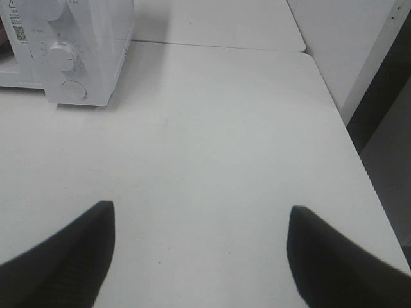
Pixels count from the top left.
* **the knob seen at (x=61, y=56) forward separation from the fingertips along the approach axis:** 35 centimeters.
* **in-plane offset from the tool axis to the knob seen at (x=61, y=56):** 19 centimeters to the left / 3 centimeters up.
